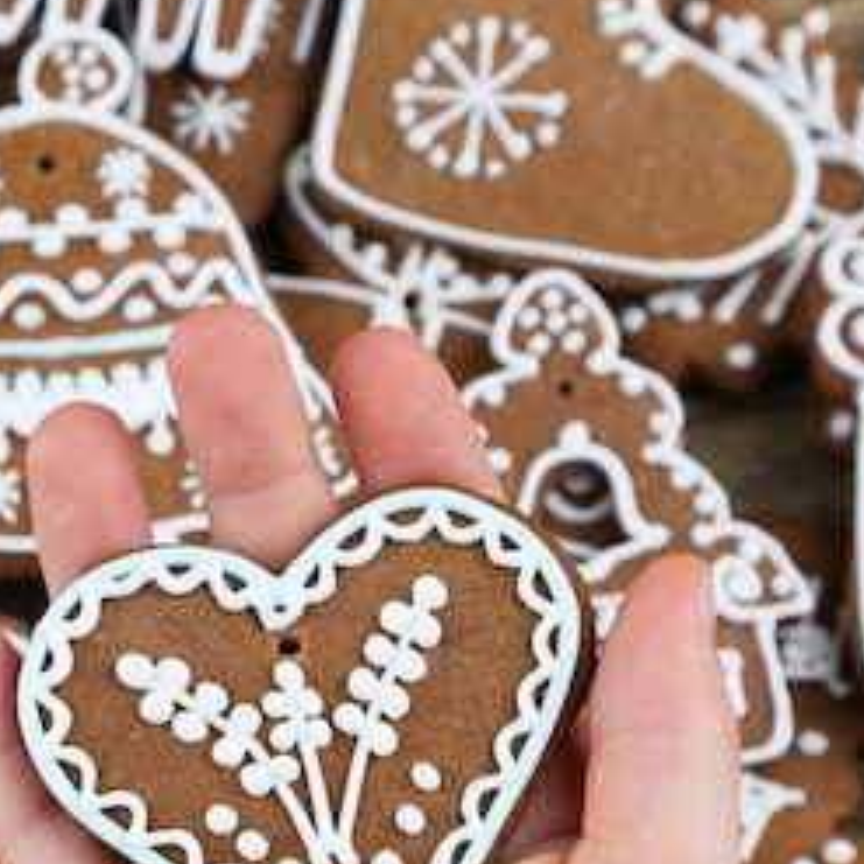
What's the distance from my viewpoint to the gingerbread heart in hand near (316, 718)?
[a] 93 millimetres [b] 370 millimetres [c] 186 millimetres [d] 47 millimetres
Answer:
b
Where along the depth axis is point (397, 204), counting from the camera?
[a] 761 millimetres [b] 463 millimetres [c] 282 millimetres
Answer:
b
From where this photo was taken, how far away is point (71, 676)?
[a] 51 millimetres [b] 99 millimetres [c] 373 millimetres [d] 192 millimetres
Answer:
c
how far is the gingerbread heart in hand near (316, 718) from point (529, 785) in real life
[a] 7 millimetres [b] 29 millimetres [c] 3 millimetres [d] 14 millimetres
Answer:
b
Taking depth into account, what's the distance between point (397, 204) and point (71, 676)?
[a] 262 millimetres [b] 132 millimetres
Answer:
b
